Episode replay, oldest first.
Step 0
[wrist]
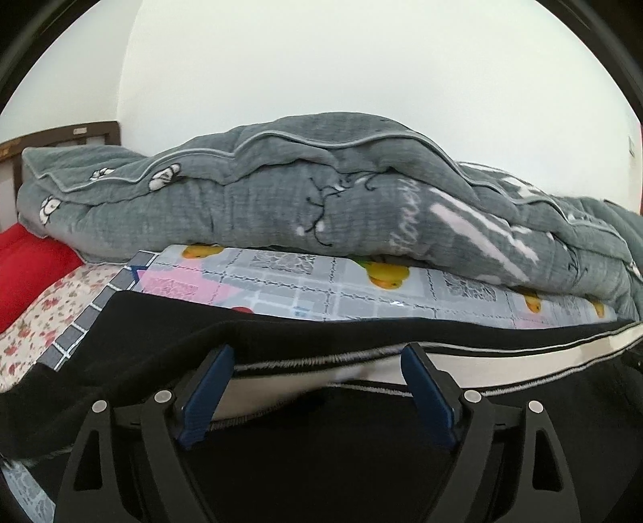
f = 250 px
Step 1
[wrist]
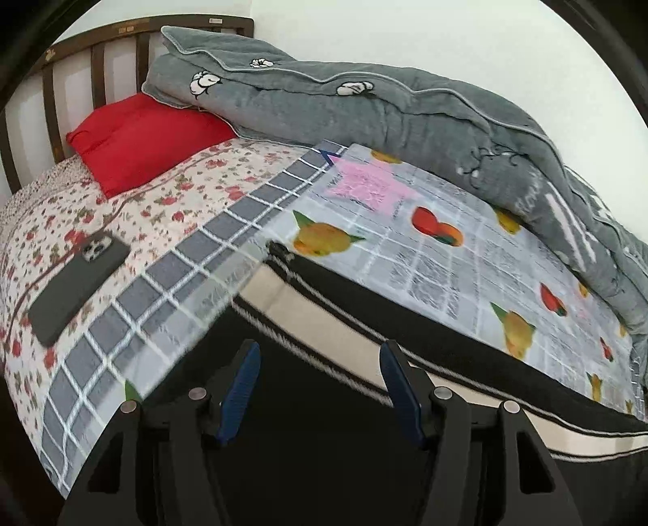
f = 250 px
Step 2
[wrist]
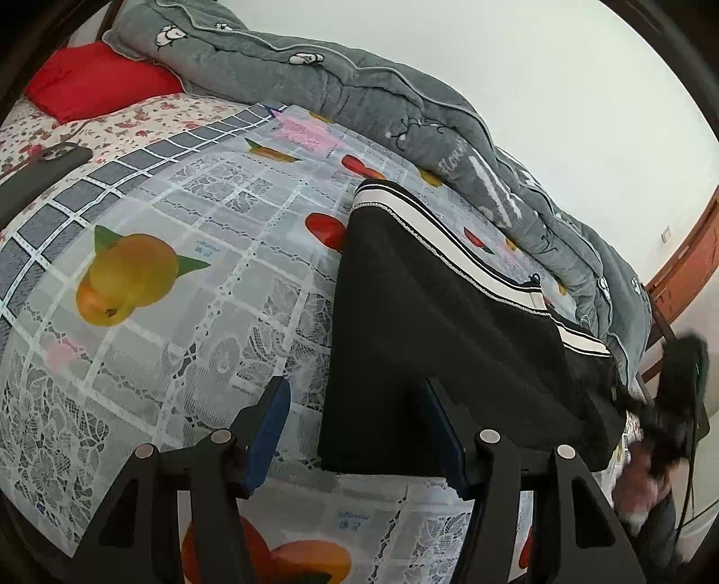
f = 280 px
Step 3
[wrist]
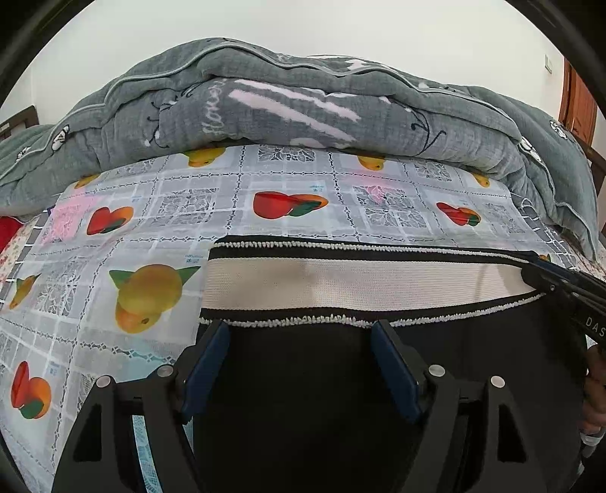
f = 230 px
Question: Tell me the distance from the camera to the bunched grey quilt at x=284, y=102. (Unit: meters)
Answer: 0.244 m

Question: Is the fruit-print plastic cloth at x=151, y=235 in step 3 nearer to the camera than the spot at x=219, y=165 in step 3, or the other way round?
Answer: The fruit-print plastic cloth at x=151, y=235 in step 3

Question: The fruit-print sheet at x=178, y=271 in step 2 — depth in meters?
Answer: 0.124 m

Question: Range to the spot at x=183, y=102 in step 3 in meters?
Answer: 0.249 m

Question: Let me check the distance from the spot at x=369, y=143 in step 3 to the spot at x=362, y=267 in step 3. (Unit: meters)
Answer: 0.246 m

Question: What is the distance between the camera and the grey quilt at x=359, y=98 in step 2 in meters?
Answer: 0.424 m

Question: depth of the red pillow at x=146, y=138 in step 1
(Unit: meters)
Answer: 0.299 m

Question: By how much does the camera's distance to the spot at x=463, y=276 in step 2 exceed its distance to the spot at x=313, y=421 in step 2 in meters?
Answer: 0.121 m

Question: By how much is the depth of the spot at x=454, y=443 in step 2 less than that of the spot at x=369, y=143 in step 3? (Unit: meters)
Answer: 0.212 m

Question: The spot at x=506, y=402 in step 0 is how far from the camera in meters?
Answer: 0.142 m

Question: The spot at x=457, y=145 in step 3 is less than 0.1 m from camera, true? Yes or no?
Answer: No

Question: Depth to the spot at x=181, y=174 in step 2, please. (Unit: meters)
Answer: 0.173 m

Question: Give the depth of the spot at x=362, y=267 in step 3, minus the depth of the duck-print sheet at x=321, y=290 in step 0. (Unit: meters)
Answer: -0.143 m

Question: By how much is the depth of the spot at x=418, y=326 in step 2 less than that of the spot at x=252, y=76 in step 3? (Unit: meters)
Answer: 0.087 m

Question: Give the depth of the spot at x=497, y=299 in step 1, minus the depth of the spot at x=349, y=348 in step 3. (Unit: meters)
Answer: 0.123 m

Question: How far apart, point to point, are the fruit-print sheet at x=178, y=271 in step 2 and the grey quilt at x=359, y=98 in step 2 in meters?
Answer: 0.505 m

